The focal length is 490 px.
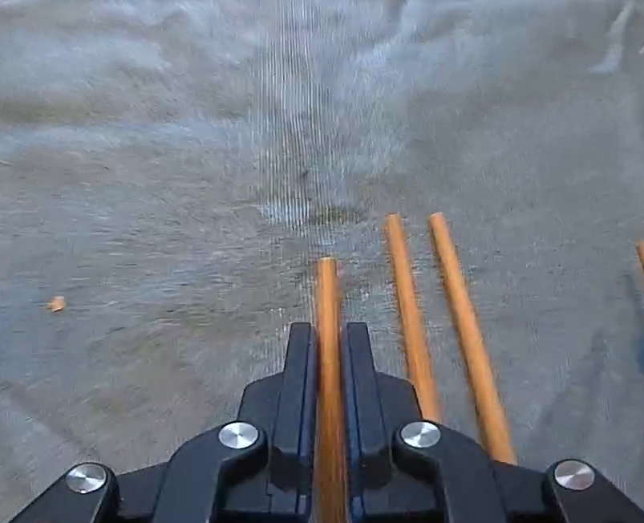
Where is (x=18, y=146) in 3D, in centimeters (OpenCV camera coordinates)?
(-13.1, -4.6, 17.9)

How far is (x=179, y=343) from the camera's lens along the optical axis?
15.5 cm

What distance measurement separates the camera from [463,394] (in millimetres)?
155

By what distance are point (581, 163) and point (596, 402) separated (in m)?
0.104

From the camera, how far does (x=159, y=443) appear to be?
5.61 inches

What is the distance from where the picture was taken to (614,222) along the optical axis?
184 mm

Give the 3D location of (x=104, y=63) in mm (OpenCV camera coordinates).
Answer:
(-101, -89, 198)

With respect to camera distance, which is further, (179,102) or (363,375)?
(179,102)

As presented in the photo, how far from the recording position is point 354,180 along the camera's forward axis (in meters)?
0.182

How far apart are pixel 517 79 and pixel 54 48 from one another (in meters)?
0.228

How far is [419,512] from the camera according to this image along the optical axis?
70 mm

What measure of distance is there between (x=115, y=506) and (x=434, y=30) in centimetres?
23.1

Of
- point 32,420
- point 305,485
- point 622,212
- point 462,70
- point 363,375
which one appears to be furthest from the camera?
point 462,70

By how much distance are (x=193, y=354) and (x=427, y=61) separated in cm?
16.1

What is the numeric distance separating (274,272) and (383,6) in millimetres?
149

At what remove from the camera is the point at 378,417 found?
0.287 feet

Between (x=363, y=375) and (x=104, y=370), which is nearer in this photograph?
(x=363, y=375)

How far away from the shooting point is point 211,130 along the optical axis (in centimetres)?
18.7

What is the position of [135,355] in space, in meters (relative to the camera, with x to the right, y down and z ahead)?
(-0.061, 0.032, 0.152)

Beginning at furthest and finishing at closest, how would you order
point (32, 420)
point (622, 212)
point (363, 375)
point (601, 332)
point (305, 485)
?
1. point (622, 212)
2. point (601, 332)
3. point (32, 420)
4. point (363, 375)
5. point (305, 485)

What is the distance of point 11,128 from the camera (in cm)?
18.2

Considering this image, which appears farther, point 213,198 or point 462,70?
point 462,70

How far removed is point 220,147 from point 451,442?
0.143 metres
